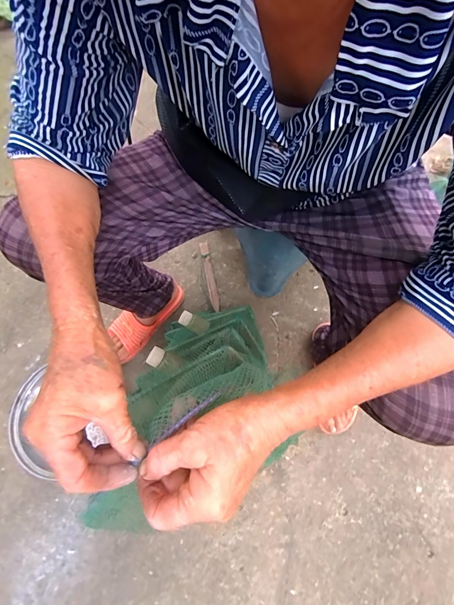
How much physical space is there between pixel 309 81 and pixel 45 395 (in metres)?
0.286

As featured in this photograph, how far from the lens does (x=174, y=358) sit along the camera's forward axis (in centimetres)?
44.8

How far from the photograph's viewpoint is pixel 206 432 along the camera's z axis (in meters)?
0.209

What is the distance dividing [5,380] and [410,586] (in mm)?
926

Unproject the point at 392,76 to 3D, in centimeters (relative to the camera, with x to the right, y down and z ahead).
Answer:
(8.6, -11.8, 15.7)

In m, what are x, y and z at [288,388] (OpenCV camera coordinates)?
(0.047, 0.066, 0.231)

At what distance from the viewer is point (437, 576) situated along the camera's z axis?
560 mm

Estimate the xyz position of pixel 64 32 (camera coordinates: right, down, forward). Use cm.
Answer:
(-11.0, -18.3, 20.5)

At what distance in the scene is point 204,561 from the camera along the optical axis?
58.1cm

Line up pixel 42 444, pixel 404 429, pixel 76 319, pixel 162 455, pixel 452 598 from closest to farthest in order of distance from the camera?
pixel 42 444
pixel 162 455
pixel 76 319
pixel 404 429
pixel 452 598

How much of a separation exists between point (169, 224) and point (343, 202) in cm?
22.4

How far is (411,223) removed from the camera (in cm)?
33.3

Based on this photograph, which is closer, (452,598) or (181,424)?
(181,424)

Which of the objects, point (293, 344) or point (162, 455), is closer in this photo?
point (162, 455)

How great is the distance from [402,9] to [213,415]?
0.247m

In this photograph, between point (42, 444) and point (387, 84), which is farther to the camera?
point (42, 444)

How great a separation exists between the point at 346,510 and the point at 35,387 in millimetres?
680

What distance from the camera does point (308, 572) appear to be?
0.574 metres

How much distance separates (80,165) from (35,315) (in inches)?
22.40

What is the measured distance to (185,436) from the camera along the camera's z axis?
210 mm

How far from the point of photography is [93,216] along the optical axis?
0.302 metres

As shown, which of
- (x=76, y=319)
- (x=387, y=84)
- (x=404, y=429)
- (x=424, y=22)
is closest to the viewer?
(x=424, y=22)

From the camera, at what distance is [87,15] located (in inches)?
7.79
